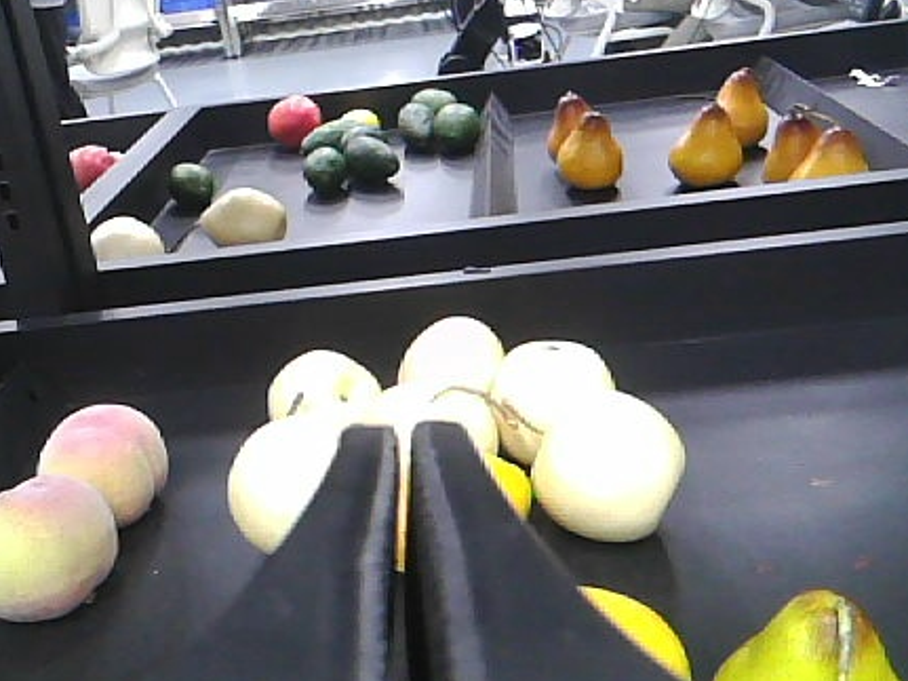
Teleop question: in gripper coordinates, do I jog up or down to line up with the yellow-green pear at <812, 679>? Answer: Down
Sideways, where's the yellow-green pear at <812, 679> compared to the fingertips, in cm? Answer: Right 15.4 cm
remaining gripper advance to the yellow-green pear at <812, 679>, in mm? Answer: 197 mm
